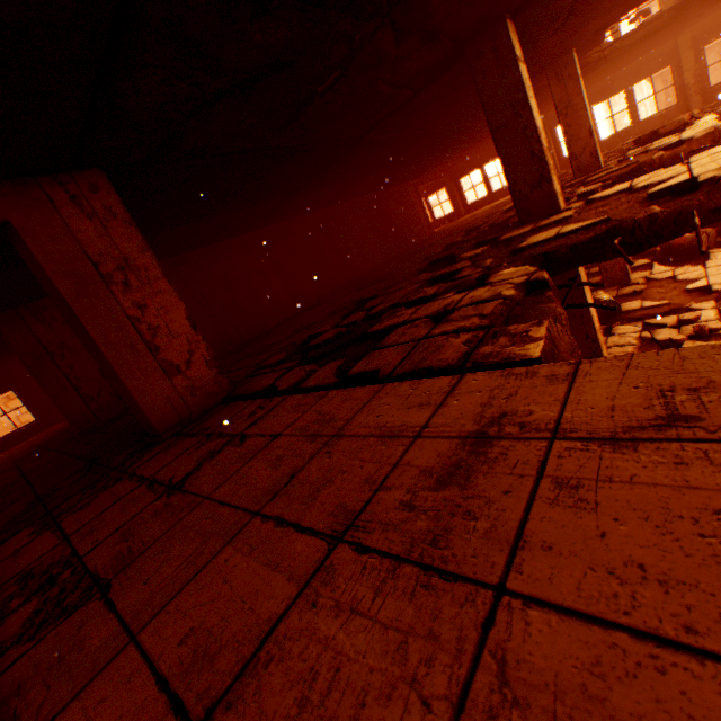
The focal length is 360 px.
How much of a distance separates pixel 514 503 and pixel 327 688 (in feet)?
2.13

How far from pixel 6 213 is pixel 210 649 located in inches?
154

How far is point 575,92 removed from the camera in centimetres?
837

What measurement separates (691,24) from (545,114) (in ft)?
16.5

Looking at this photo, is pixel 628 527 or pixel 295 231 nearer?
pixel 628 527

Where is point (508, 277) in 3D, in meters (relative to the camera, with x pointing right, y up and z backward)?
(1.38, 0.77, -3.37)

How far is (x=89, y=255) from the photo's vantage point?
11.4 feet

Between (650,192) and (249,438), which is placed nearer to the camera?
(249,438)

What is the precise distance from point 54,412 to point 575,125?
19.9 m

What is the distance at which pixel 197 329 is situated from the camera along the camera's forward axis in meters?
4.10

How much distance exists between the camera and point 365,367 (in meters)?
2.82

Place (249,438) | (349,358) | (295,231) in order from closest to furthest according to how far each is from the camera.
(249,438)
(349,358)
(295,231)

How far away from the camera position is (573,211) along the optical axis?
15.9 ft

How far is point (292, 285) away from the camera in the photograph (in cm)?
1136

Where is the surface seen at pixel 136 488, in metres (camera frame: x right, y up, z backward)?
(-1.66, -0.95, -2.68)

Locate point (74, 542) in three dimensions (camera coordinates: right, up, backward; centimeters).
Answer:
(-179, -114, -226)

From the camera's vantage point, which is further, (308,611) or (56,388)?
(56,388)

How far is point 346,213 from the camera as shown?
44.7 feet

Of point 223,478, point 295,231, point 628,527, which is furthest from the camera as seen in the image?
point 295,231

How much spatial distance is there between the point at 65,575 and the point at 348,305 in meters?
5.68

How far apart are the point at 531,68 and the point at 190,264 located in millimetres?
9099

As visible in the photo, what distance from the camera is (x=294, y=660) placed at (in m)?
0.90

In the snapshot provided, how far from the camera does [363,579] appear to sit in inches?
40.4
